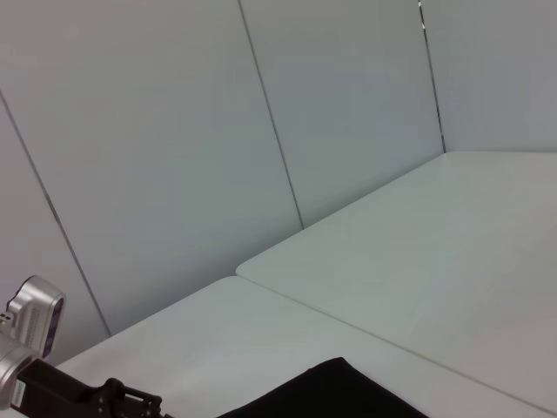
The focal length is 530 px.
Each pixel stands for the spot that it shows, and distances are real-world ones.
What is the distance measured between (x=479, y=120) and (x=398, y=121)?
0.512 feet

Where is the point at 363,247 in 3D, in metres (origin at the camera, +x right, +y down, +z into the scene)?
(0.126, 0.059, 0.836)

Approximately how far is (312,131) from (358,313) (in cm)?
42.8

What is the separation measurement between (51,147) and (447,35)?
0.743m

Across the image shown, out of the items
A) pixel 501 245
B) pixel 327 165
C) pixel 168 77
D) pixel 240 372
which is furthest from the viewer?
pixel 327 165

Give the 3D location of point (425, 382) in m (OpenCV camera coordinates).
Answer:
(0.137, 0.166, 0.514)

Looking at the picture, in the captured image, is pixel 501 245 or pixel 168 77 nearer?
pixel 501 245

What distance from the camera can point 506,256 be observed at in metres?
0.687

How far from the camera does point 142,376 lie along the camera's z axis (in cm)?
67.7

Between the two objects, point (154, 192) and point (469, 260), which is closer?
point (469, 260)

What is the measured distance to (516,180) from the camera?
2.962 feet

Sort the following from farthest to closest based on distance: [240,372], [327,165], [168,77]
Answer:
[327,165] > [168,77] > [240,372]

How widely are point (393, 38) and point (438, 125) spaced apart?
8.50 inches

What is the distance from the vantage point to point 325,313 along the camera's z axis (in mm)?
686

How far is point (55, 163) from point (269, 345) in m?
0.421

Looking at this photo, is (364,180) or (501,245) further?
(364,180)

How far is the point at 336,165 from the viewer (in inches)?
40.48

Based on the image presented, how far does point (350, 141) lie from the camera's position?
3.389 feet

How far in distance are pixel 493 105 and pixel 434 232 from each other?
0.353 meters

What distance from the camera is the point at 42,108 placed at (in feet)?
2.519

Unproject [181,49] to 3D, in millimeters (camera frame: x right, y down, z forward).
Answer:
(-163, -257, 846)

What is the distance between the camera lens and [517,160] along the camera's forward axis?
98.2cm

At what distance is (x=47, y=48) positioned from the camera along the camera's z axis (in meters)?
0.757
